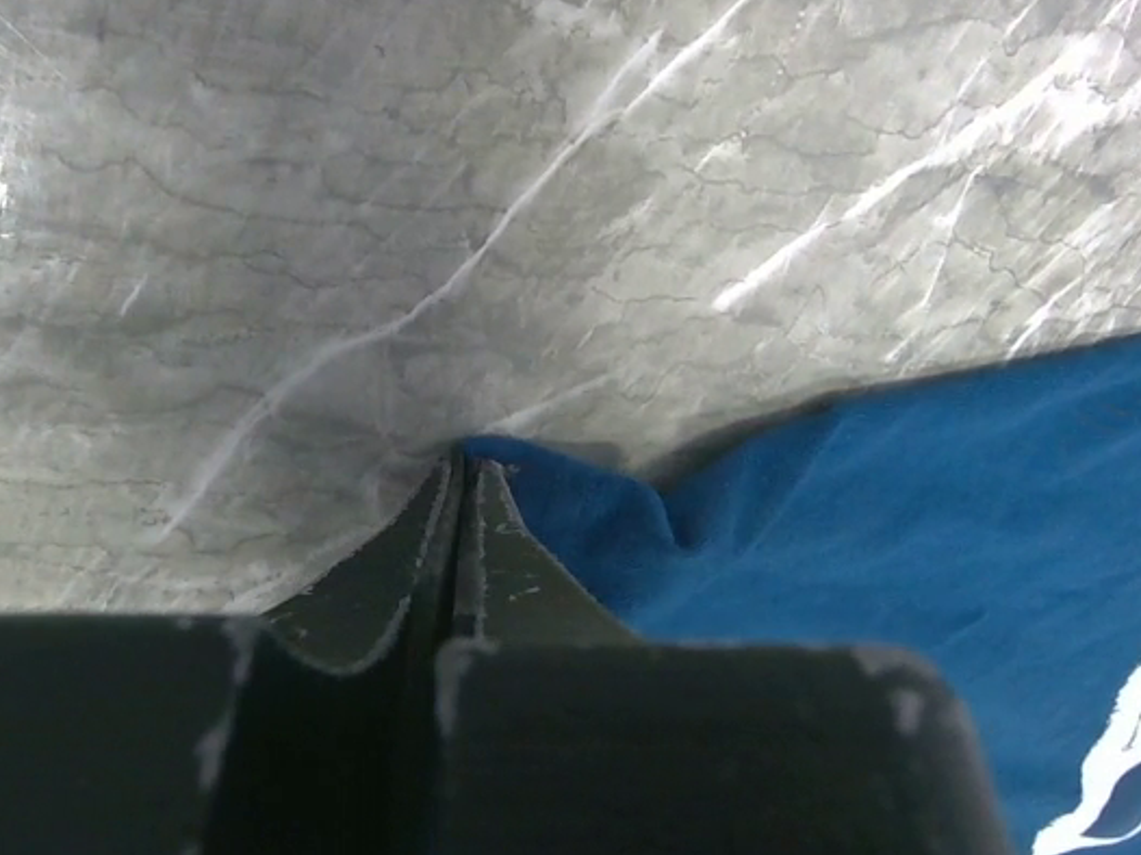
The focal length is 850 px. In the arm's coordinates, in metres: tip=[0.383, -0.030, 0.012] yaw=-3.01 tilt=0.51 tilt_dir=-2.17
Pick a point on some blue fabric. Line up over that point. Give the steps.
Blue fabric: pixel (992, 521)
Spot straight below the gripper: (462, 467)
Gap right in the image: about 0.139 m
Gap up in the image: about -0.047 m
Image right, in the arm's axes = (cos(yaw), sin(yaw)) = (cos(-3.01), sin(-3.01)) = (-0.991, -0.131)
Image up, in the arm's axes = (-sin(yaw), cos(yaw)) = (0.131, -0.991)
Move = gap right * image right + gap up * image up = 0.139 * (-0.991, -0.131) + (-0.047) * (0.131, -0.991) = (-0.144, 0.028) m
Target = tip + move = (0.383, -0.030) + (-0.144, 0.028) = (0.239, -0.002) m
Length of the move = sqrt((-0.144)^2 + 0.028^2) = 0.147 m
Lined up already (within 0.02 m)? 0.147 >= 0.02, so no
